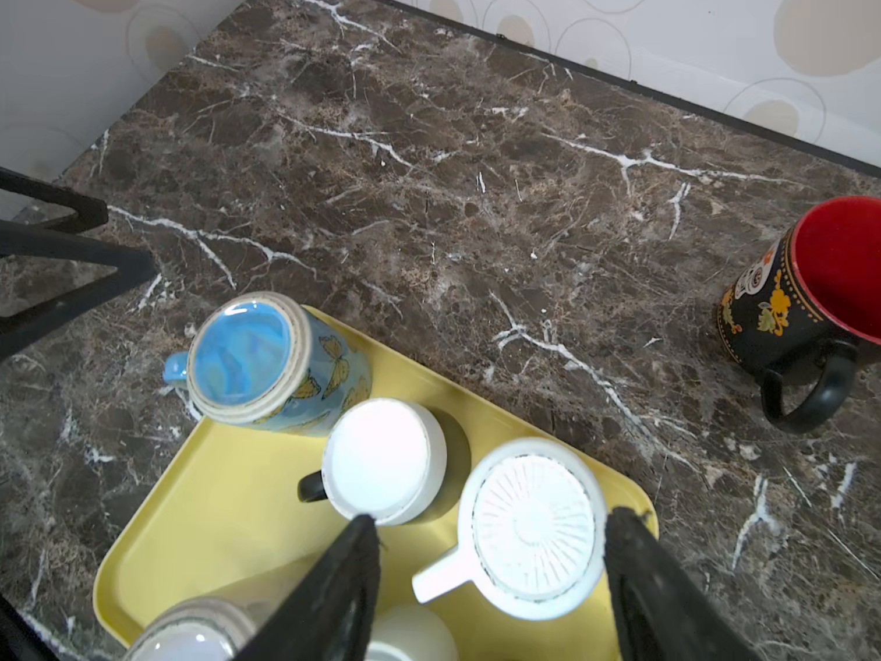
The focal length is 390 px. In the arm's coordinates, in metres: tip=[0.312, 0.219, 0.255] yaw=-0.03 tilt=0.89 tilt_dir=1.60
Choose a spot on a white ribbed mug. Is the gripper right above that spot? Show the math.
White ribbed mug: pixel (533, 530)
Going straight down, the gripper lands at: (508, 508)
Offset right in the picture ≈ 0.014 m
Offset up in the picture ≈ -0.011 m
Picture right, in the arm's axes = (cos(yaw), sin(yaw)) = (cos(-0.03), sin(-0.03)) = (1.000, -0.030)
Picture up, in the arm's axes = (-sin(yaw), cos(yaw)) = (0.030, 1.000)
Move = offset right × picture right + offset up × picture up = 0.014 × (1.000, -0.030) + (-0.011) × (0.030, 1.000) = (0.014, -0.011) m
New position = tip + move = (0.312, 0.219) + (0.014, -0.011) = (0.326, 0.208) m
Length of the move = √(0.014² + (-0.011)²) = 0.018 m
Lined up (within 0.02 m)? 0.018 < 0.02, so yes
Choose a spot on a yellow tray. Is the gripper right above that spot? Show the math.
Yellow tray: pixel (225, 507)
Going straight down, the gripper lands at: (508, 508)
Offset right in the picture ≈ -0.241 m
Offset up in the picture ≈ -0.001 m
Picture right, in the arm's axes = (cos(yaw), sin(yaw)) = (cos(-0.03), sin(-0.03)) = (1.000, -0.030)
Picture up, in the arm's axes = (-sin(yaw), cos(yaw)) = (0.030, 1.000)
Move = offset right × picture right + offset up × picture up = -0.241 × (1.000, -0.030) + (-0.001) × (0.030, 1.000) = (-0.241, 0.006) m
New position = tip + move = (0.312, 0.219) + (-0.241, 0.006) = (0.071, 0.225) m
Length of the move = √((-0.241)² + 0.006²) = 0.241 m
Lined up (within 0.02 m)? 0.241 ≥ 0.02, so no
